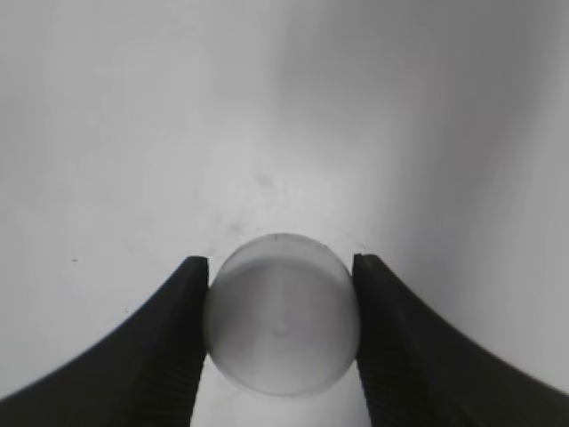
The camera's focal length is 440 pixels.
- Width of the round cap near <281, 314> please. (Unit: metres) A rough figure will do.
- 0.04m
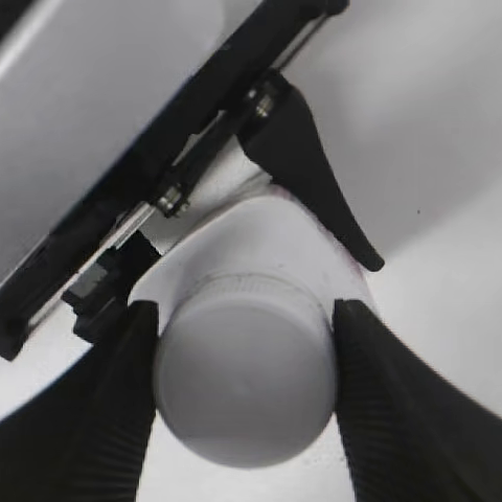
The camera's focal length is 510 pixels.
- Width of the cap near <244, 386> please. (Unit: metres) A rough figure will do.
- 0.04m
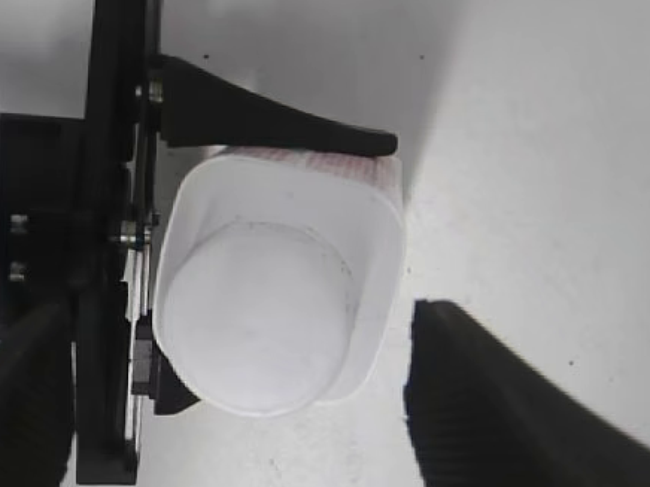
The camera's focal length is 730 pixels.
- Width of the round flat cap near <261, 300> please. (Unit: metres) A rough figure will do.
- 0.04m
